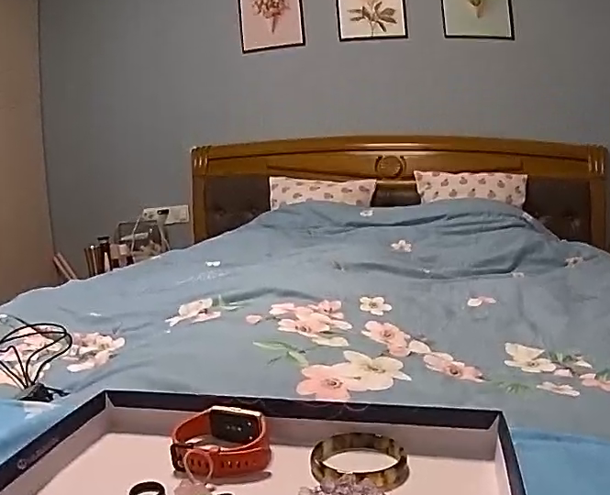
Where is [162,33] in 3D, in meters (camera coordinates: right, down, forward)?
(-0.669, -1.109, 2.628)

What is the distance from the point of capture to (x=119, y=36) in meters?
2.695

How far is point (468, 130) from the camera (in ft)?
7.565

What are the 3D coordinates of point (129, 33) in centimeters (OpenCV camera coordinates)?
(-85.2, -115.4, 267.5)

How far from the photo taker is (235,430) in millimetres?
375

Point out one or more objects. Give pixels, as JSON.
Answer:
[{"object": "gold bangle", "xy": [359, 464]}, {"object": "black ring", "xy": [150, 494]}, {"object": "orange watch", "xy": [222, 445]}]

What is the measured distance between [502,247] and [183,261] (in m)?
1.005

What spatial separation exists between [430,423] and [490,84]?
2.185 m

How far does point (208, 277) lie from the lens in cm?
125.1

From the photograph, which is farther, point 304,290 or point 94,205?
point 94,205

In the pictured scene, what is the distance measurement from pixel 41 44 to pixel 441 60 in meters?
2.110

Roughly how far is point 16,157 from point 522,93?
2.430m

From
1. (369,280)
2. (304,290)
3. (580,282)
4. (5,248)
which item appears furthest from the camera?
(5,248)

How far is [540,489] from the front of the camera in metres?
0.295

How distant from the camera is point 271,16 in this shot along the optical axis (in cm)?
247.3

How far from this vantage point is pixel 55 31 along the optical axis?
2801 millimetres

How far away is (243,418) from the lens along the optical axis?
0.373 m
